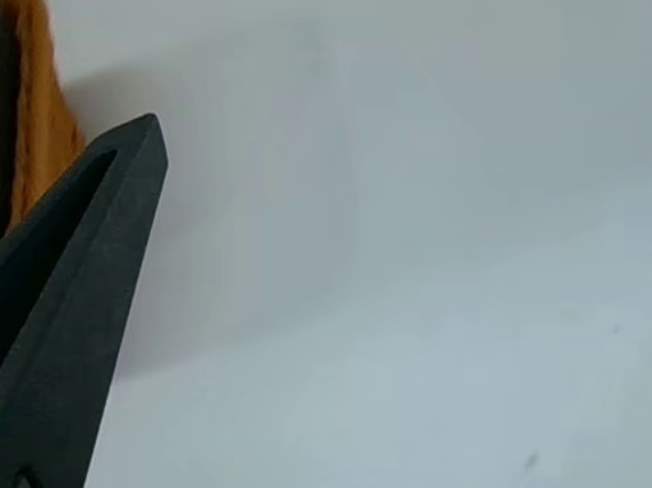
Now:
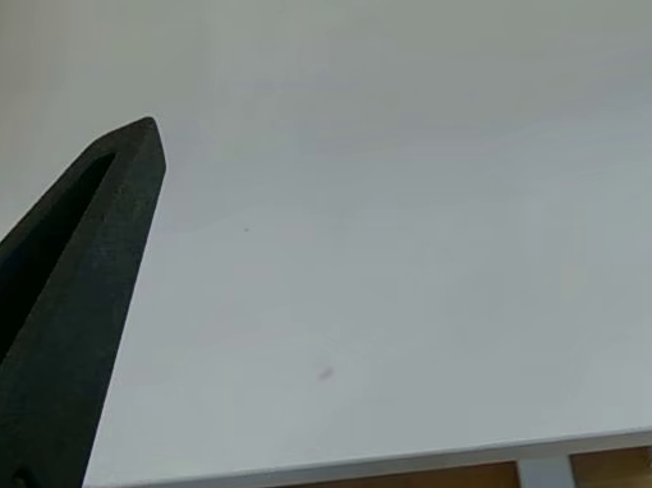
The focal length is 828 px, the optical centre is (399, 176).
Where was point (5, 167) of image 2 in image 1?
[214, 308]
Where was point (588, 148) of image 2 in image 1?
out of view
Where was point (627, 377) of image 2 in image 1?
out of view
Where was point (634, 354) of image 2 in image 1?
out of view
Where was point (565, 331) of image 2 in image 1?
out of view
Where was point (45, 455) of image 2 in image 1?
on the gripper
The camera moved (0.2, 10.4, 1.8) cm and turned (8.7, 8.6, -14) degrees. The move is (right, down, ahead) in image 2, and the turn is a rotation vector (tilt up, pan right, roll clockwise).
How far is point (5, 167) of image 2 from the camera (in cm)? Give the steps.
Same point in image 1: (214, 308)
Lens distortion: small
With the camera's turn undone = (214, 308) rotated by (-8.7, -8.6, 14) degrees = (25, 381)
Parallax in y = 381 - 167 = 214 px
Pixels from centre = 381 - 176 = 205 px
Depth = (focal length * move down - pixels from centre * move ahead) / parallax = (828 * 10.4 - 205 * 1.8) / 214 = (8611.2 - 369) / 214 = 8242.2 / 214 = 38.5 cm
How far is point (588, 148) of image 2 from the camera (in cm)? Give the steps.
Same point in image 1: out of view, so can't triangulate
Depth by eye: about 38.1 cm
